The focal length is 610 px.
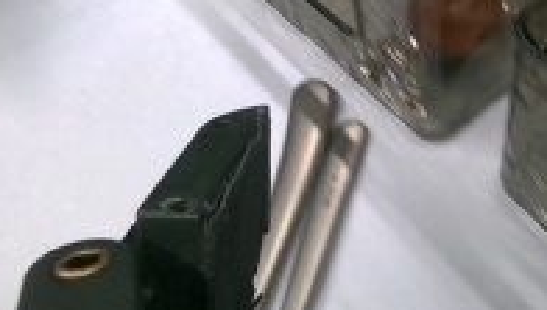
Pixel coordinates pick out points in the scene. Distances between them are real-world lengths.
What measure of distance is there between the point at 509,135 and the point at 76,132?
0.581 ft

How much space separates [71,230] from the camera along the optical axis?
0.239 m

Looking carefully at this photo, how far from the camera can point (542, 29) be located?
0.484 ft

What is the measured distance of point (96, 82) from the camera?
280mm

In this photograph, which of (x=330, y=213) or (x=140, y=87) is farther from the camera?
(x=140, y=87)

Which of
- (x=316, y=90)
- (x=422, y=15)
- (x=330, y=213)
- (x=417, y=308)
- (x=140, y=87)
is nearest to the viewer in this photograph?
(x=422, y=15)

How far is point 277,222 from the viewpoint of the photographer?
0.690 feet

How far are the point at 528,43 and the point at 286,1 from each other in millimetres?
134

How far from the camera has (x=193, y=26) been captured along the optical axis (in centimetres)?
28.4

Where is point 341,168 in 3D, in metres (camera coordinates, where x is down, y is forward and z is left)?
(0.005, 0.217, -0.025)

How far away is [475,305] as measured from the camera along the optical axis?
0.182 meters

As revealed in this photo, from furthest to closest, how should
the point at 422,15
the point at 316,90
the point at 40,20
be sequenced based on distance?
the point at 40,20 → the point at 316,90 → the point at 422,15

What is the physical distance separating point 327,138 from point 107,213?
87mm

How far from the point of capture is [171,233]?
0.221ft

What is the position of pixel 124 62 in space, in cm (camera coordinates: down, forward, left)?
(-4.2, 28.2, 6.6)

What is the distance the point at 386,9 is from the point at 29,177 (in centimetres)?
16.2

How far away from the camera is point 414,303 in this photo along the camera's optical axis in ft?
0.616

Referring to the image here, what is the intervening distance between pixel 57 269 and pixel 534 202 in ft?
0.503

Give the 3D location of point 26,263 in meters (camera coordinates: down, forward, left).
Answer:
(0.038, 0.236, 0.087)

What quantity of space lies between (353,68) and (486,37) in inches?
2.40

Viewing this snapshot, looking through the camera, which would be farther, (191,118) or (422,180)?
(191,118)

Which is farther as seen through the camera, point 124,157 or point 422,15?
point 124,157

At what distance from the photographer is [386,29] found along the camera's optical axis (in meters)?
0.185
